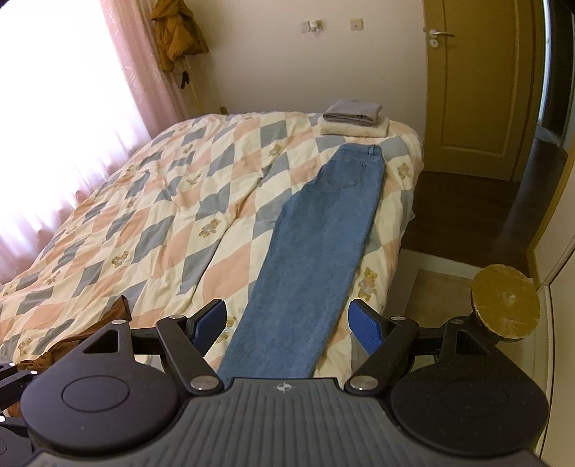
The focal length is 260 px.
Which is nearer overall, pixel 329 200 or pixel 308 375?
pixel 308 375

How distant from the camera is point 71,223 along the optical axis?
40.32 inches

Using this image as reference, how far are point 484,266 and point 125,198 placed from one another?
1.763m

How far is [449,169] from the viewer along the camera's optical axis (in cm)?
161.6

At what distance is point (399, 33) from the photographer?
1.309 m

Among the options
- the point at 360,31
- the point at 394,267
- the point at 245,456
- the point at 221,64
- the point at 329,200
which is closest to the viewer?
the point at 245,456

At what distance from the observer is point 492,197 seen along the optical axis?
1395 millimetres

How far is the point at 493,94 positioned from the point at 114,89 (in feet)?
8.995

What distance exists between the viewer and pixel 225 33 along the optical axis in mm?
1759

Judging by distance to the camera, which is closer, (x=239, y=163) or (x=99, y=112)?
(x=239, y=163)

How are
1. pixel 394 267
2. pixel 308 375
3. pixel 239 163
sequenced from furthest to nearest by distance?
pixel 239 163 → pixel 394 267 → pixel 308 375

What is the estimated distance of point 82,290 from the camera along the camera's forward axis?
0.695m

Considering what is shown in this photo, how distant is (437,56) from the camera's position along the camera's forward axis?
1112mm

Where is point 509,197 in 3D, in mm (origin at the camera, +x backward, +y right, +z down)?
(-1361, 1556, -333)

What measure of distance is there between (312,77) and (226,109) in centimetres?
95.6

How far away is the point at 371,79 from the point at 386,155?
1304 mm

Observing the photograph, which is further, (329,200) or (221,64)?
(221,64)

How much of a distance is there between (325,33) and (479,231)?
172.7 centimetres

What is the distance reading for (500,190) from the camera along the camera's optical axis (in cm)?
142.2

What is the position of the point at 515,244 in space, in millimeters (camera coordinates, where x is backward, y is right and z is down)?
(-1117, 1321, -6)

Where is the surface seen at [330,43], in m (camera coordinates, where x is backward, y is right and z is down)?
(-1.581, 0.340, -1.510)

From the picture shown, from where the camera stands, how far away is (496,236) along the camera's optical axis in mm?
1186

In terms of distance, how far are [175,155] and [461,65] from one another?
5.740 ft
